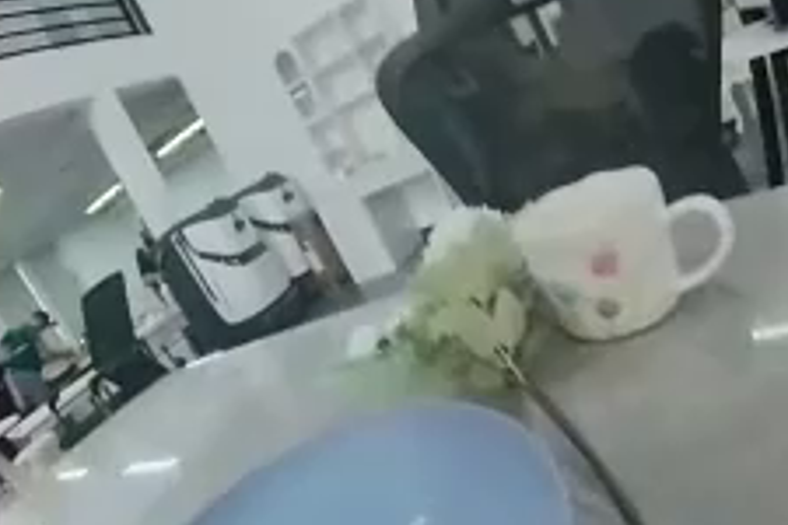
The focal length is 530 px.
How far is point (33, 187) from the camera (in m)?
4.073
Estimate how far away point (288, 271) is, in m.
3.827
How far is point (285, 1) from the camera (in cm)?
342.8
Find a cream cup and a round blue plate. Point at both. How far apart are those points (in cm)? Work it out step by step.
Cream cup: pixel (625, 250), depth ≈ 30.0 cm
Round blue plate: pixel (323, 512), depth ≈ 29.7 cm
Gap across the image ≈ 23.5 cm
Depth gap = 30.0 − 29.7 = 0.3 cm
Distance = √(gap across the image² + depth gap²) = √(23.5² + 0.3²) = 23.5 cm
